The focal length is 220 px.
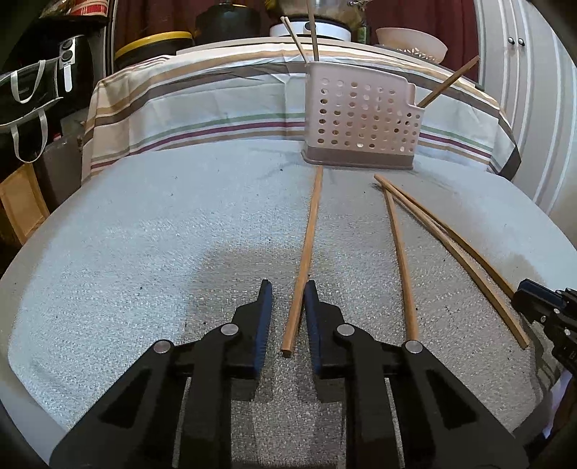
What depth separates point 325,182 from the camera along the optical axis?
254 mm

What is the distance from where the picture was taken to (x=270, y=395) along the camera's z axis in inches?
3.27

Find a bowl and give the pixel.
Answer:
(411, 42)

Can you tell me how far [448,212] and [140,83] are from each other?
2.322ft

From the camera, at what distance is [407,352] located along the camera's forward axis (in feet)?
0.198

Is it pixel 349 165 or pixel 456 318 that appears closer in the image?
pixel 456 318

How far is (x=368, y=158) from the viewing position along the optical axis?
0.300 meters

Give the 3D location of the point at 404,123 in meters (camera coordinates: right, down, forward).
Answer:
(0.172, -0.163, 0.268)

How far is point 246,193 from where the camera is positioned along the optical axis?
22.7 centimetres

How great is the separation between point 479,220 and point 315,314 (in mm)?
262

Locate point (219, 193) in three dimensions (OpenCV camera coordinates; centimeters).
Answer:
(-7.4, -4.2, 22.8)

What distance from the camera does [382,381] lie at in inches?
2.02

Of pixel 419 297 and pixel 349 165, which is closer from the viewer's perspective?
pixel 419 297

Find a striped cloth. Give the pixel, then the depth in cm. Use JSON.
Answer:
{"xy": [216, 108], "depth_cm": 44.0}

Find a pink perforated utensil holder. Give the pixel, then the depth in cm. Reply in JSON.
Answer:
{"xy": [362, 117], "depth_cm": 26.6}

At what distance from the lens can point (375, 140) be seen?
284mm

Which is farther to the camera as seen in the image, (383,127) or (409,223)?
(383,127)

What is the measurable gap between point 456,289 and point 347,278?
0.089 m

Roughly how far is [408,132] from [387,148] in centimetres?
4.7

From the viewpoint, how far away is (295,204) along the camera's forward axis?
212 millimetres
